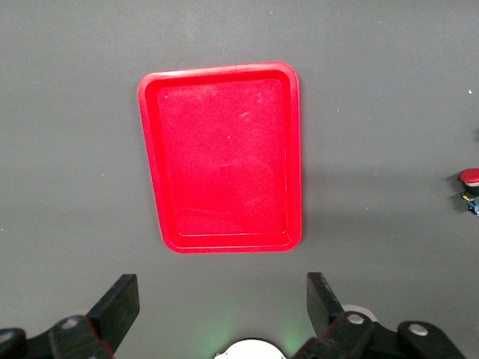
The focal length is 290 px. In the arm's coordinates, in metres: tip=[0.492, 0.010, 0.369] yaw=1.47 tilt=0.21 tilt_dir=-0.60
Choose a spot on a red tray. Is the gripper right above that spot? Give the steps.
Red tray: pixel (221, 125)
Going straight down, the gripper lands at: (256, 161)
Offset right in the image ≈ -0.060 m
Offset up in the image ≈ 0.065 m
Image right, in the arm's axes = (cos(yaw), sin(yaw)) = (cos(1.47), sin(1.47)) = (0.101, 0.995)
Image up, in the arm's axes = (-sin(yaw), cos(yaw)) = (-0.995, 0.101)
Move = offset right × image right + offset up × image up = -0.060 × (0.101, 0.995) + 0.065 × (-0.995, 0.101) = (-0.071, -0.053) m
Target = tip + move = (0.492, 0.010) + (-0.071, -0.053) = (0.421, -0.043) m
Length of the move = √((-0.071)² + (-0.053)²) = 0.089 m
Lined up (within 0.02 m)? 0.089 ≥ 0.02, so no
